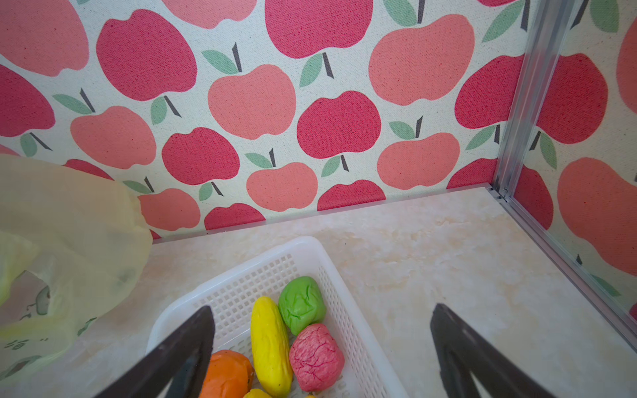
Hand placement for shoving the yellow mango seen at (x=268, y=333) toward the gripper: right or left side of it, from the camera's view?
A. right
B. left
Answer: B.
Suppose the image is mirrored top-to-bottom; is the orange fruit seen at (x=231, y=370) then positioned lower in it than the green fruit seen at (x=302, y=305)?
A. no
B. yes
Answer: A.
